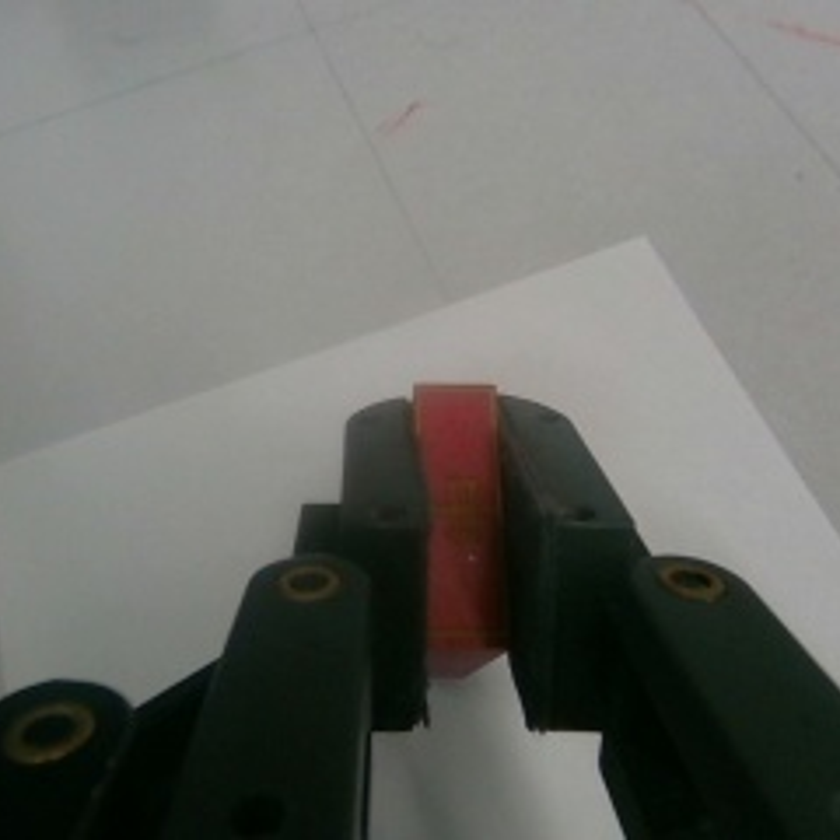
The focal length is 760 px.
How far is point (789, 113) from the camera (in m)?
0.17
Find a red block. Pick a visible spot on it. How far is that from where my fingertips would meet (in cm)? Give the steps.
Where the fingertips would meet: pixel (443, 463), depth ≈ 11.2 cm
Red block: pixel (453, 411), depth ≈ 10.4 cm
Ahead = object depth - fingertip depth = 10.4 - 11.2 = -0.8 cm
Right of the fingertips ≈ 0.1 cm
Down from the fingertips ≈ -0.8 cm
Distance = sqrt(ahead^2 + right^2 + down^2) = sqrt((-0.8)^2 + 0.1^2 + (-0.8)^2) = 1.1 cm
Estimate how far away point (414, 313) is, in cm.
16.1
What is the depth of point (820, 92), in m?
0.18
